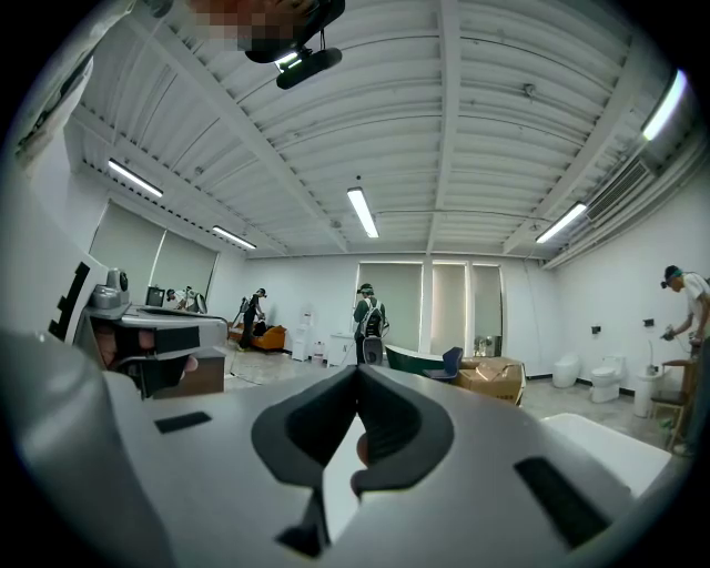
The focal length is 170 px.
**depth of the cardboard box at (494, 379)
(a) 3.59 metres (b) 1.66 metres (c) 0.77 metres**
b

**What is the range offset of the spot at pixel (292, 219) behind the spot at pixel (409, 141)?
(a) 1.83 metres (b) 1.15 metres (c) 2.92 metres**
a

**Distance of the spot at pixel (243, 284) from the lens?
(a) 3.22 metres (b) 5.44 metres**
b

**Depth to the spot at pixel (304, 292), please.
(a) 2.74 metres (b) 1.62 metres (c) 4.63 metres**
c

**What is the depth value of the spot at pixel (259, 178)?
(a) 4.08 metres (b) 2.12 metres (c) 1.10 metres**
b

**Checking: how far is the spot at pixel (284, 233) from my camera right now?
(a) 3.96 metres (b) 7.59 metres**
a

